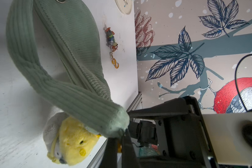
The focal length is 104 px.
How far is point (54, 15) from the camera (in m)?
0.178
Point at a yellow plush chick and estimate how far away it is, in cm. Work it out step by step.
Position in the image: (73, 139)
Endpoints: (59, 132), (89, 153)
Apparent size = √((89 − 59)² + (153 − 132)²) = 37 px
Actual size ≈ 4.8 cm
Depth = focal length × actual size / apparent size = 104 × 4.8 / 37 = 13.5 cm
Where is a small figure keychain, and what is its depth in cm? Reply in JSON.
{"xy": [111, 42], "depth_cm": 36.3}
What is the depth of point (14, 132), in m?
0.149
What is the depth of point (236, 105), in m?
0.547
